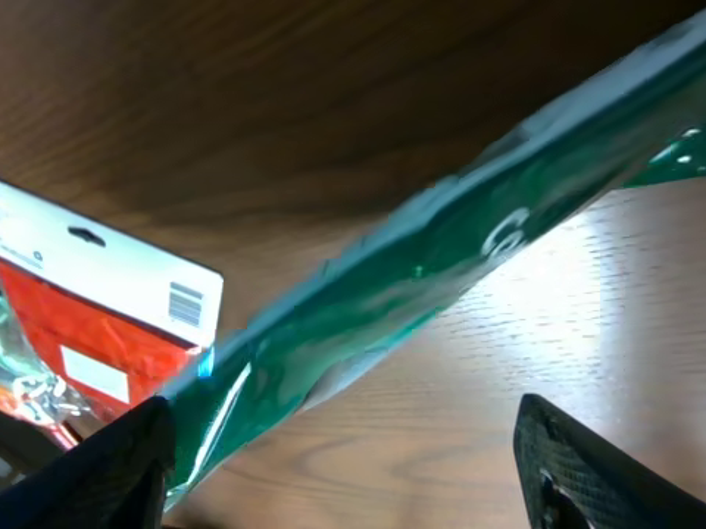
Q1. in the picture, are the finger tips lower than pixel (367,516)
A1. No.

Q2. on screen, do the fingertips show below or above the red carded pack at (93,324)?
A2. The fingertips appear below the red carded pack at (93,324) in the image.

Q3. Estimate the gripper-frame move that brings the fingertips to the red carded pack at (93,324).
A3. Go 18.2 centimeters to the left, 11.6 centimeters down and 22.8 centimeters forward.

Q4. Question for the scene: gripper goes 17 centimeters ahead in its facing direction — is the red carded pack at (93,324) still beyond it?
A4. Yes

